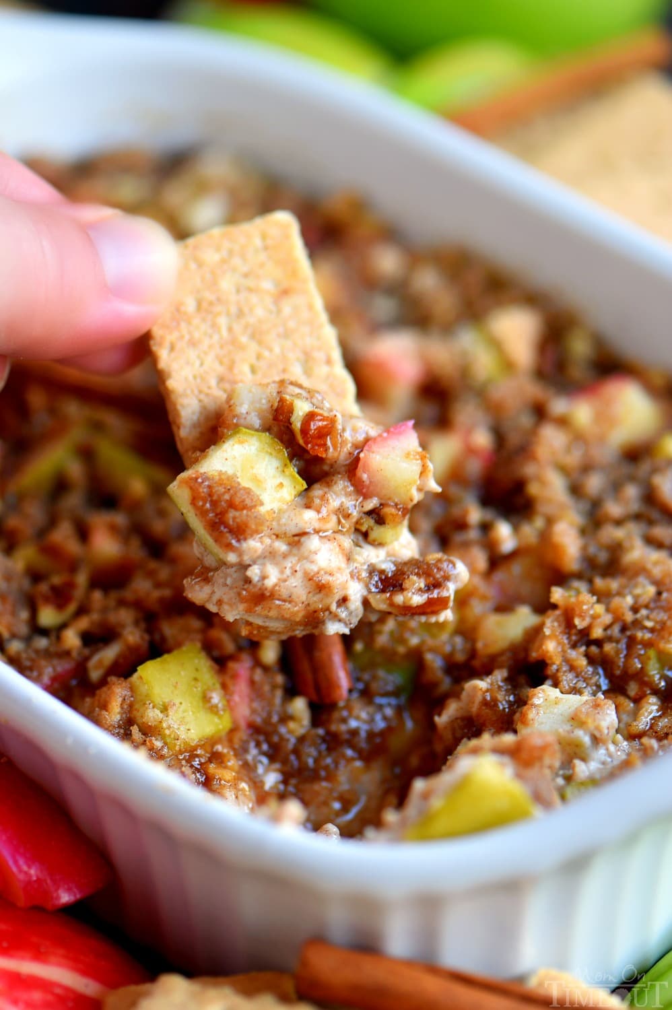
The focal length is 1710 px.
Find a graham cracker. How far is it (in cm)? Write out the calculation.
Pixel: (244, 326)
Endpoints: (182, 456), (295, 219)
Span in the image = sqrt((295 - 182)**2 + (456 - 219)**2) = 263 px
Real span ~ 4.4 cm
Depth = focal length * real span / span in the image = 1710 * 4.4 / 263 = 28.6 cm
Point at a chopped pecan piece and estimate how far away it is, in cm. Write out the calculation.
Pixel: (417, 585)
Endpoints: (368, 592), (467, 577)
Span in the image = sqrt((467 - 368)**2 + (592 - 577)**2) = 100 px
Real span ~ 1.6 cm
Depth = focal length * real span / span in the image = 1710 * 1.6 / 100 = 27.4 cm
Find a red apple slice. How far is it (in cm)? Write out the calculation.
Pixel: (615, 412)
Endpoints: (569, 407), (664, 417)
Span in the image = sqrt((664 - 569)**2 + (417 - 407)**2) = 96 px
Real span ~ 1.8 cm
Depth = focal length * real span / span in the image = 1710 * 1.8 / 96 = 32.1 cm
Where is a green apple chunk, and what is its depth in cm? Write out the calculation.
Pixel: (244, 472)
Endpoints: (184, 515), (284, 450)
Span in the image = sqrt((284 - 184)**2 + (515 - 450)**2) = 119 px
Real span ~ 1.8 cm
Depth = focal length * real span / span in the image = 1710 * 1.8 / 119 = 25.9 cm
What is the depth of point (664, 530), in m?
0.304
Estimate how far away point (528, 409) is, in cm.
33.4
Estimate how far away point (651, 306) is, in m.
0.338
